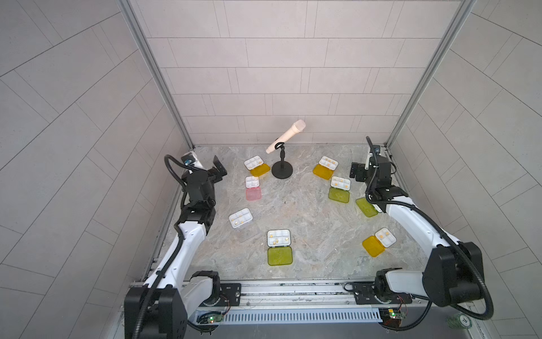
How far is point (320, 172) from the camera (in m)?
1.105
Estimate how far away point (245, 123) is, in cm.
115.3
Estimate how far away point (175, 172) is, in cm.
53.0
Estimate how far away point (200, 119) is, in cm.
113.2
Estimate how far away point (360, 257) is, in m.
0.829
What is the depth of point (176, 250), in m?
0.469
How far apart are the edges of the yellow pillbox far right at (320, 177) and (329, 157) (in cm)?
13.0
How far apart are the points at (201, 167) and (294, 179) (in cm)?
52.3
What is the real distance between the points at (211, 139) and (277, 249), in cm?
74.3
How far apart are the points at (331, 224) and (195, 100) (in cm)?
87.9
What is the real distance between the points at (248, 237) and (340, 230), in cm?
39.2
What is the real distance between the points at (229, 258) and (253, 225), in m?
0.158
